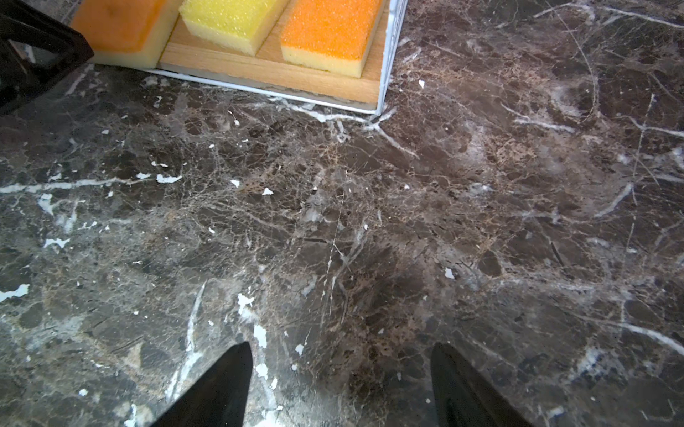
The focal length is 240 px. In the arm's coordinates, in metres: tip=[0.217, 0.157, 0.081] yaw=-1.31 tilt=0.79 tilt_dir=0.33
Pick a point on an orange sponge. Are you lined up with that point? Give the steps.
Orange sponge: pixel (326, 39)
Where the gripper would land if lowered vertically: (343, 336)
Offset right in the image ~ -0.010 m
Offset up in the image ~ 0.210 m
Image right, in the arm's axes = (cos(yaw), sin(yaw)) = (cos(-1.31), sin(-1.31)) = (0.258, -0.966)
Image up, in the arm's axes = (-sin(yaw), cos(yaw)) = (0.966, 0.258)
Move = offset right * image right + offset up * image up = -0.010 * (0.258, -0.966) + 0.210 * (0.966, 0.258) = (0.200, 0.064) m
Goal = tip + move = (0.217, 0.157) + (0.200, 0.064) = (0.417, 0.221) m
Length of the move = sqrt(0.200**2 + 0.064**2) = 0.210 m
Lined up (within 0.02 m)? 0.210 >= 0.02, so no
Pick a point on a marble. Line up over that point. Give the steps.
Marble: pixel (509, 184)
Where the gripper would land if lowered vertically: (343, 336)
Offset right in the image ~ 0.132 m
Offset up in the image ~ 0.103 m
Image right, in the arm's axes = (cos(yaw), sin(yaw)) = (cos(-1.31), sin(-1.31)) = (0.258, -0.966)
Image up, in the arm's axes = (-sin(yaw), cos(yaw)) = (0.966, 0.258)
Move = offset right * image right + offset up * image up = 0.132 * (0.258, -0.966) + 0.103 * (0.966, 0.258) = (0.134, -0.101) m
Goal = tip + move = (0.217, 0.157) + (0.134, -0.101) = (0.351, 0.056) m
Length of the move = sqrt(0.134**2 + (-0.101)**2) = 0.168 m
Lined up to begin with (within 0.02 m)? 0.168 >= 0.02, so no
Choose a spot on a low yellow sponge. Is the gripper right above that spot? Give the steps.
Low yellow sponge: pixel (236, 24)
Where the gripper would land if lowered vertically: (343, 336)
Offset right in the image ~ -0.086 m
Offset up in the image ~ 0.228 m
Image right, in the arm's axes = (cos(yaw), sin(yaw)) = (cos(-1.31), sin(-1.31)) = (0.258, -0.966)
Image up, in the arm's axes = (-sin(yaw), cos(yaw)) = (0.966, 0.258)
Move = offset right * image right + offset up * image up = -0.086 * (0.258, -0.966) + 0.228 * (0.966, 0.258) = (0.198, 0.142) m
Goal = tip + move = (0.217, 0.157) + (0.198, 0.142) = (0.415, 0.299) m
Length of the move = sqrt(0.198**2 + 0.142**2) = 0.244 m
Lined up (within 0.02 m)? 0.244 >= 0.02, so no
